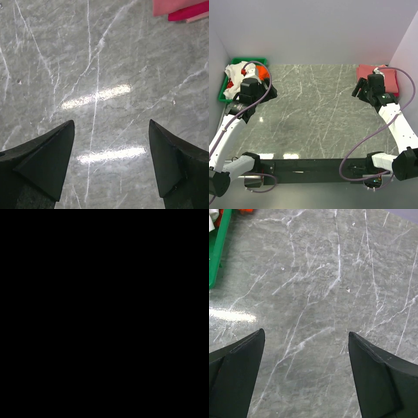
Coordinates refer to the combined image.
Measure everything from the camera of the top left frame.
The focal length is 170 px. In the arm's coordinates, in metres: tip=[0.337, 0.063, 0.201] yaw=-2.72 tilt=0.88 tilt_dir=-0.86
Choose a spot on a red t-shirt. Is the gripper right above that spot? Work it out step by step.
Red t-shirt: pixel (204, 11)
Where the gripper would land: (147, 108)
Gap right in the picture ~ 0.094 m
Gap up in the picture ~ 0.157 m
Picture right, in the arm's axes = (cos(yaw), sin(yaw)) = (cos(-2.72), sin(-2.72)) = (-0.912, -0.409)
Picture up, in the arm's axes = (-sin(yaw), cos(yaw)) = (0.409, -0.912)
Move = gap right * picture right + gap up * picture up = 0.094 * (-0.912, -0.409) + 0.157 * (0.409, -0.912) = (-0.022, -0.182) m
Target = tip + move = (0.337, 0.063) + (-0.022, -0.182) = (0.315, -0.119) m
Distance to move = sqrt((-0.022)**2 + (-0.182)**2) = 0.183 m
Lined up (within 0.02 m)? 0.183 >= 0.02, so no
